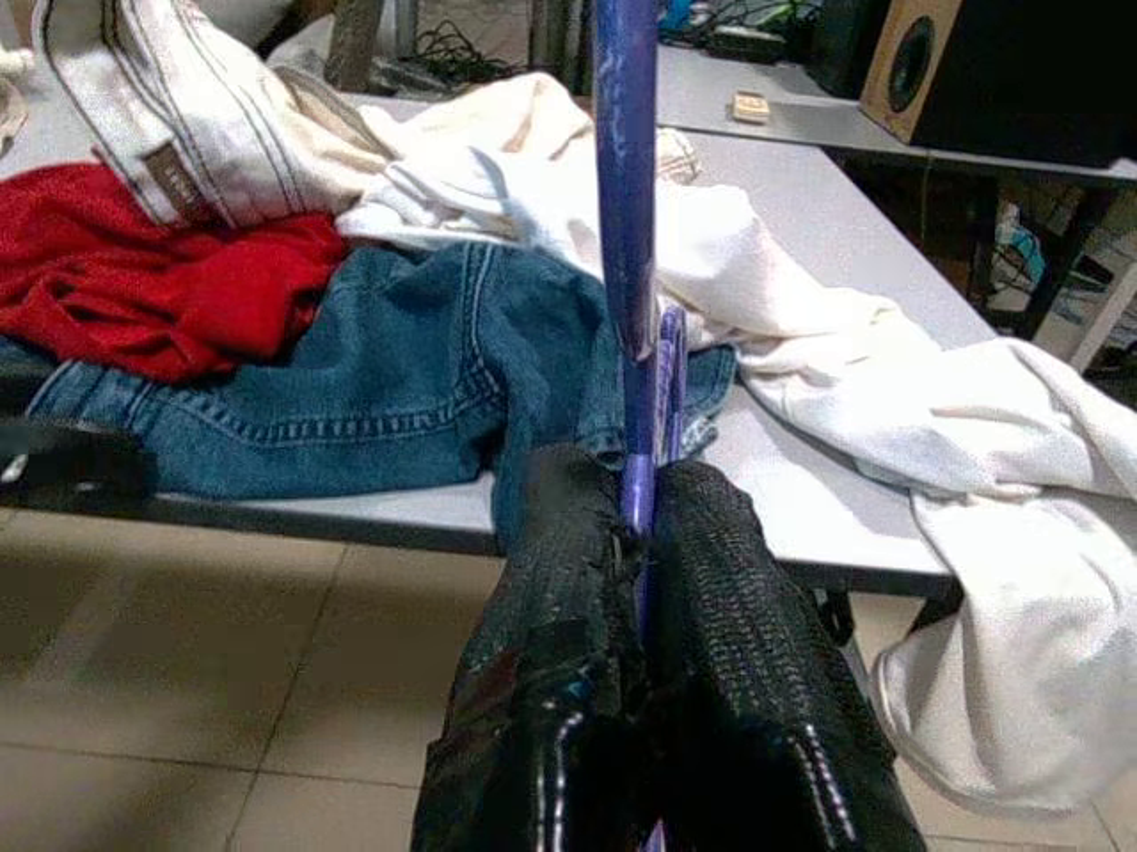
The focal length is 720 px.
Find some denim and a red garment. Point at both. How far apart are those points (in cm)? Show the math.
Denim: pixel (464, 355), depth: about 28.5 cm
Red garment: pixel (112, 288), depth: about 30.5 cm
Offset across the image: about 15.6 cm
Depth offset = 30.5 - 28.5 = 2.0 cm
Distance = sqrt(offset across the image^2 + depth offset^2) = sqrt(15.6^2 + 2.0^2) = 15.7 cm
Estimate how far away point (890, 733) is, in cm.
34.0
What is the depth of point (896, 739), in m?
0.34
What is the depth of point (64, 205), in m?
0.32
